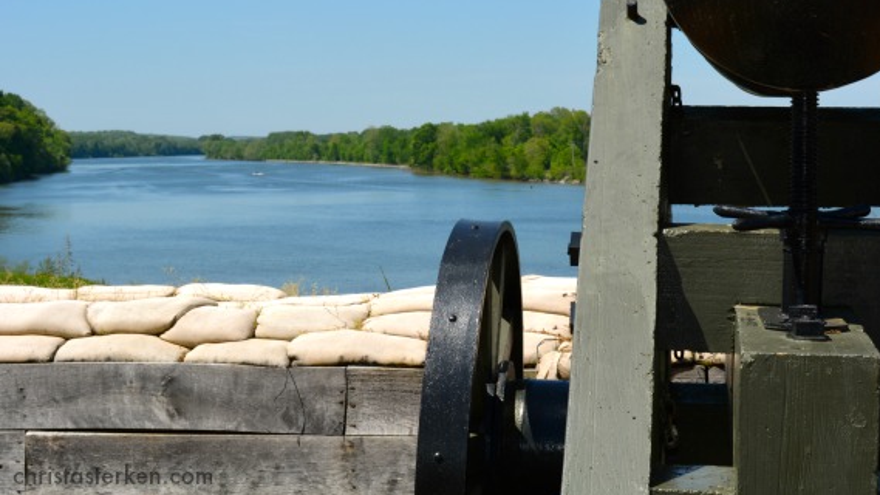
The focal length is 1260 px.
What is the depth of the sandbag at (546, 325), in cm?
585.9
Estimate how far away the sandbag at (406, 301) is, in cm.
590.6
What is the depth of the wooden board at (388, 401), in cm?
510.2
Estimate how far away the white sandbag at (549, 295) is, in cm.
621.9
